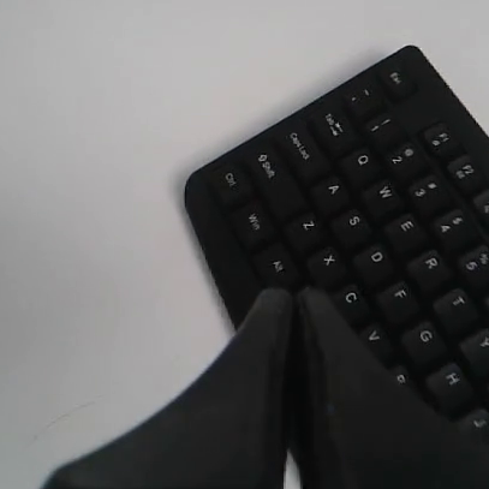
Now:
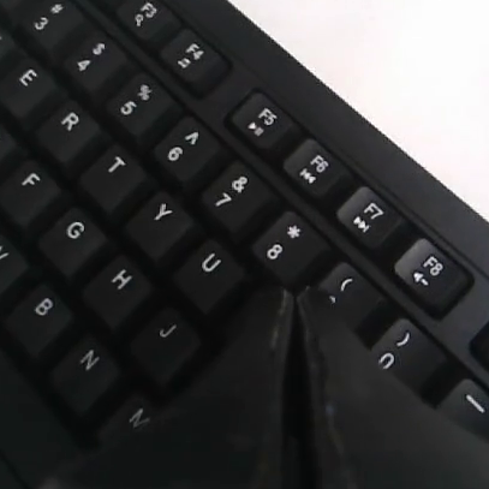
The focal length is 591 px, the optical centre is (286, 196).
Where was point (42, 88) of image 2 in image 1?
[417, 237]
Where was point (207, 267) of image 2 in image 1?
out of view
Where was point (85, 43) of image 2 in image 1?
[448, 214]
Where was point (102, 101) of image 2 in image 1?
[455, 256]
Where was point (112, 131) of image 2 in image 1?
[459, 280]
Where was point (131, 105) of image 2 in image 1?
[474, 264]
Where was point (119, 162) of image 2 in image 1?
[460, 300]
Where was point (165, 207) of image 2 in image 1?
[487, 339]
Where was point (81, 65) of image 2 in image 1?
[443, 228]
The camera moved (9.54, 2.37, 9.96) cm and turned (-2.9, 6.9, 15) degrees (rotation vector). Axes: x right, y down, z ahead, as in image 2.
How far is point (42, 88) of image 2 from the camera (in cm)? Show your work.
Same point in image 1: (417, 237)
Lens distortion: small
Corrected for the turn = (417, 237) rotated by (2.9, -6.9, -15) degrees = (347, 181)
Disparity in x = 347 - 42 = 305 px
Pixels from centre = 347 - 286 = 61 px
Depth = (focal length * move right - pixels from centre * move ahead) / disparity = (591 * 9.54 - 61 * 9.96) / 305 = (5638.14 - 607.56) / 305 = 5030.58 / 305 = 16.5 cm
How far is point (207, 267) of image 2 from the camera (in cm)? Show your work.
Same point in image 1: out of view, so can't triangulate
Estimated depth: about 15.0 cm
